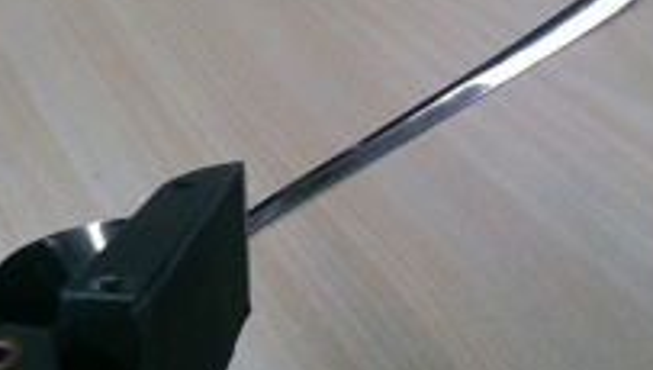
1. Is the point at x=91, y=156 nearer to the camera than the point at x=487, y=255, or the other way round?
The point at x=487, y=255.
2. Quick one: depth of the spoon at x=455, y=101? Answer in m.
0.183 meters.
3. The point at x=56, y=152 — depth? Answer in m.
0.195 meters.
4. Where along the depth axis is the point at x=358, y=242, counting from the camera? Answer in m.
0.167 meters.
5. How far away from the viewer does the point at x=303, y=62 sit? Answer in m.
0.198 meters.
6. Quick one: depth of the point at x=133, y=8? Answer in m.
0.221 meters.
